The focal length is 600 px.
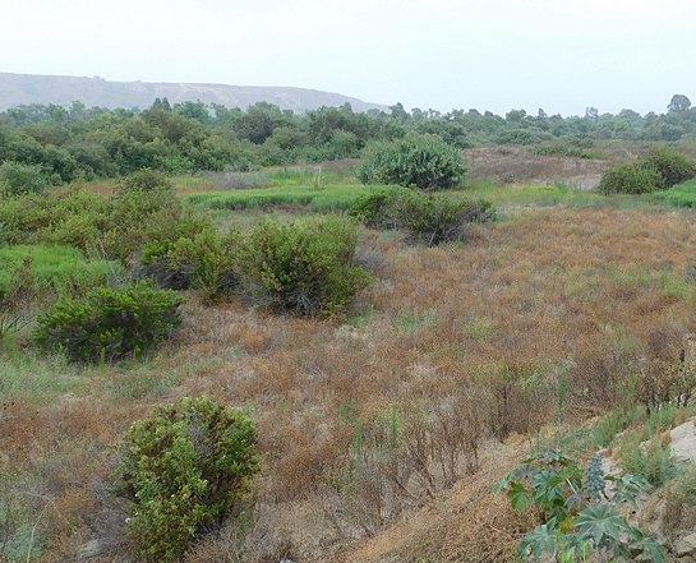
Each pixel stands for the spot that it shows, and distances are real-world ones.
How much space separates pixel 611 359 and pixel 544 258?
21.4 ft

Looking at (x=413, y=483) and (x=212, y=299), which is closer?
(x=413, y=483)

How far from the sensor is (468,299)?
956 cm

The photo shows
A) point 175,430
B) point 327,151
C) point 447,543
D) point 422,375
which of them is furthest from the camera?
point 327,151

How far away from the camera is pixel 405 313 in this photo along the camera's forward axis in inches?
356

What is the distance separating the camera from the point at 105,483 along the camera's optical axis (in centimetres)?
427

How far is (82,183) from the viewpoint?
828 inches

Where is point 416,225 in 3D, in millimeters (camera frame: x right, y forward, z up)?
(1650, 14339, 1330)

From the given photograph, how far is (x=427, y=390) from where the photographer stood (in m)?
6.09

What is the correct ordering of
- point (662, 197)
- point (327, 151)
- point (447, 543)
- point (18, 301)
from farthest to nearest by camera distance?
point (327, 151), point (662, 197), point (18, 301), point (447, 543)

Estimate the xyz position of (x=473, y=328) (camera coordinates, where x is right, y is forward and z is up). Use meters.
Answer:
(1.68, 7.98, -0.64)

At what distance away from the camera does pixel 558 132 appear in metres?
60.3

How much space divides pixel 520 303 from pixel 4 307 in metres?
7.48

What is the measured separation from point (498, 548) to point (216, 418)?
2.16 metres

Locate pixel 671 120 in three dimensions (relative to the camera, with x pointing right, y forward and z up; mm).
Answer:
(39214, 73245, 19451)

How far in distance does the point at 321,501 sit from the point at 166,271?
22.9ft

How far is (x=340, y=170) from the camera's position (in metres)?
28.8

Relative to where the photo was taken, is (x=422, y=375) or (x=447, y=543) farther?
(x=422, y=375)

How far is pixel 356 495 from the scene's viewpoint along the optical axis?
13.5ft

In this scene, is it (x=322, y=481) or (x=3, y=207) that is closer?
(x=322, y=481)

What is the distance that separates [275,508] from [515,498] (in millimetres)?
2067

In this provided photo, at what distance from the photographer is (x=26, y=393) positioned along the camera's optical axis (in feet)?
19.7

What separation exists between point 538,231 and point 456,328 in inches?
305
